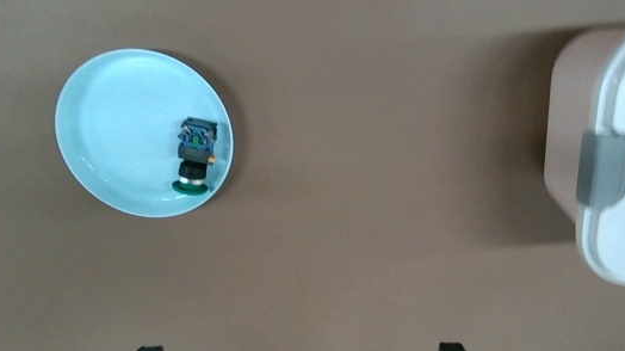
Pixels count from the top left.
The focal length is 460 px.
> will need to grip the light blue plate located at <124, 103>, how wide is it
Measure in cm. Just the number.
18.5
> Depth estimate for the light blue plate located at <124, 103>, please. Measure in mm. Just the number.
490
